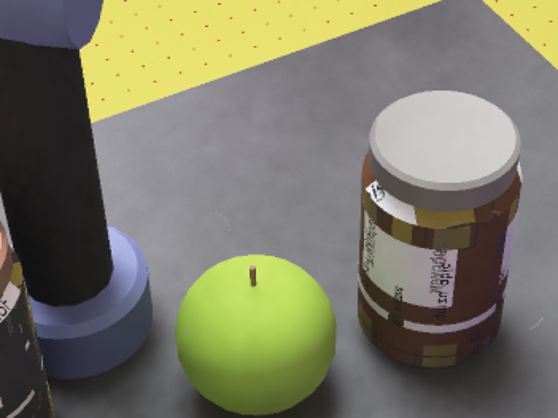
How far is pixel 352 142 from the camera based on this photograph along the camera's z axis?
27.32 inches

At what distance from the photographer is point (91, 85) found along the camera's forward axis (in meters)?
1.69

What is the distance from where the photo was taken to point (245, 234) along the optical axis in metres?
0.65

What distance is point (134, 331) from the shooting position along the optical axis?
1.917 ft

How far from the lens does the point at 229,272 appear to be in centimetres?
54.9

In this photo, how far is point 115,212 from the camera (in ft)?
2.17

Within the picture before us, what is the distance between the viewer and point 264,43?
1736 millimetres

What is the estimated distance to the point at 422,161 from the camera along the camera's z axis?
521 mm

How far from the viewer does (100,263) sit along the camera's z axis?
1.862 feet
